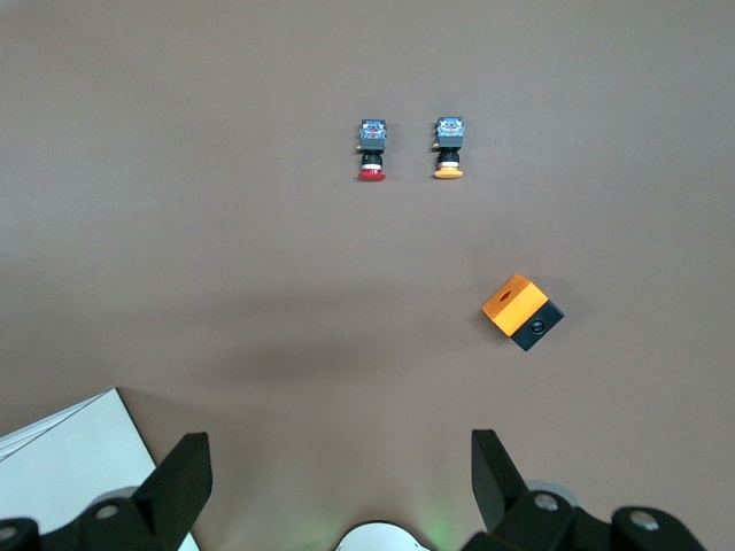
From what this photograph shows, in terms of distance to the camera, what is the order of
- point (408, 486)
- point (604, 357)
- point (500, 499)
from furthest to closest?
point (408, 486), point (604, 357), point (500, 499)

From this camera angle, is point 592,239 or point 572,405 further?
point 572,405

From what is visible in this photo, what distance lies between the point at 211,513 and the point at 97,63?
28.35 inches

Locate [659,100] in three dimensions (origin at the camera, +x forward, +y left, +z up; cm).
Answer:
(60.4, -39.7, 24.3)

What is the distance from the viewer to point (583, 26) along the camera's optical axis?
1.947 ft

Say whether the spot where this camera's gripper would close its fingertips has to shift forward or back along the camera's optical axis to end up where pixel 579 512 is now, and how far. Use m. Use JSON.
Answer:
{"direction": "back", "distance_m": 0.060}

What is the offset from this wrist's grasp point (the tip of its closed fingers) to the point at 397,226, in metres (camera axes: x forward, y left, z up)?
(0.484, -0.051, 0.133)

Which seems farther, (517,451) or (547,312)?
(517,451)

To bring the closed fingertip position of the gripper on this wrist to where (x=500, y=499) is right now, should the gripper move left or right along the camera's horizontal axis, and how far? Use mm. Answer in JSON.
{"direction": "right", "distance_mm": 45}

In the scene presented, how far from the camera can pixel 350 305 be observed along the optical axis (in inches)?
26.39

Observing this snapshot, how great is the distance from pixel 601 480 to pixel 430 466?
271mm

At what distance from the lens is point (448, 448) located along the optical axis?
70.1cm

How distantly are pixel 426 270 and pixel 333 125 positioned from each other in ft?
0.81

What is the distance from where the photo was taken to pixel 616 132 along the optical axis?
614 millimetres

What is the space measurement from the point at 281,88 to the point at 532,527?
2.093 feet

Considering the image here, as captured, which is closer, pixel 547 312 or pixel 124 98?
pixel 547 312

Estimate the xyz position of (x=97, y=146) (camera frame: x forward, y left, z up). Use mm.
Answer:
(647, 401, 192)

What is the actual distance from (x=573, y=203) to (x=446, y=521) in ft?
1.77

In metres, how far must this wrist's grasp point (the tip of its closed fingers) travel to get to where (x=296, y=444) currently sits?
0.59

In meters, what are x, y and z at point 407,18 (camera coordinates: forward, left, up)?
(0.602, -0.050, 0.353)

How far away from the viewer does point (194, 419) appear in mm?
710

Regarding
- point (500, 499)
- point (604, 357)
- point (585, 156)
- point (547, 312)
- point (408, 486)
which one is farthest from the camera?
point (408, 486)

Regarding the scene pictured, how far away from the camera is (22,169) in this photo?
657 millimetres

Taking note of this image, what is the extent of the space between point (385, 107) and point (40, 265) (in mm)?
577

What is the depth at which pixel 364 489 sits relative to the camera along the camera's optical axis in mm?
719

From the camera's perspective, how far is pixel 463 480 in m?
0.71

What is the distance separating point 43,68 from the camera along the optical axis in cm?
63.2
